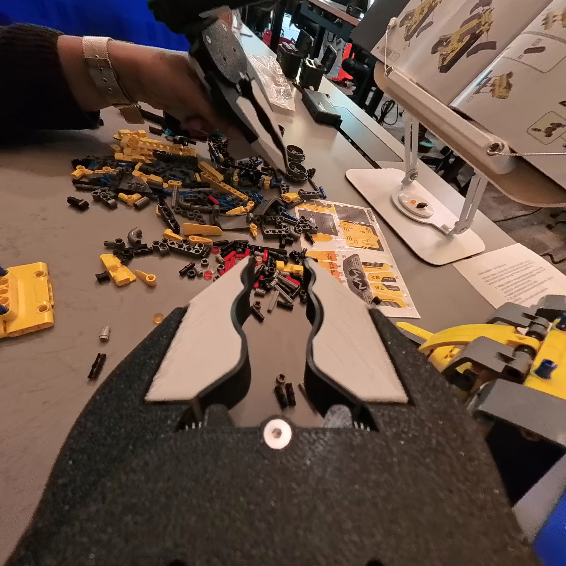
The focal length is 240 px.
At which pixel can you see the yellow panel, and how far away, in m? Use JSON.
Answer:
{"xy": [24, 294], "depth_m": 0.170}

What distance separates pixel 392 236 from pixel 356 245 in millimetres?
74

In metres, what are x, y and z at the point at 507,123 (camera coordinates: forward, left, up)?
(0.208, -0.197, 0.140)

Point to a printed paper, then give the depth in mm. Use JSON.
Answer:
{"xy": [514, 272], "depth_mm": 367}

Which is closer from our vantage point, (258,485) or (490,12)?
(258,485)

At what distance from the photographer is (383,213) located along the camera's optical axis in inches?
14.46

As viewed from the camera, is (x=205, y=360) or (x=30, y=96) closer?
(x=205, y=360)

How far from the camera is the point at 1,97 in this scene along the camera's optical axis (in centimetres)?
22.8

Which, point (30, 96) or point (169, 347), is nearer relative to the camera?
point (169, 347)

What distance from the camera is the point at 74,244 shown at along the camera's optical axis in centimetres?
21.0

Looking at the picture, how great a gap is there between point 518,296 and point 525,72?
0.881ft

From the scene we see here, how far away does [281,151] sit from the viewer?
0.319 meters

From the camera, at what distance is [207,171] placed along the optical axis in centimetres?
30.1

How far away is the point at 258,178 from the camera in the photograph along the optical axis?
33.3cm

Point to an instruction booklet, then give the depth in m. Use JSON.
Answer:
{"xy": [490, 61], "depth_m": 0.234}

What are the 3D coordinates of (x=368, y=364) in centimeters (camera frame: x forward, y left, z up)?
(7.2, -2.6, -2.5)

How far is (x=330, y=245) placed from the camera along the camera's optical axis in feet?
0.977

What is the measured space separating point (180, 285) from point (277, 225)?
0.133 m

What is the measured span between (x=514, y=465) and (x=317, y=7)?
3.419 meters

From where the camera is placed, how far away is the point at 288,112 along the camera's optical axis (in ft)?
1.709
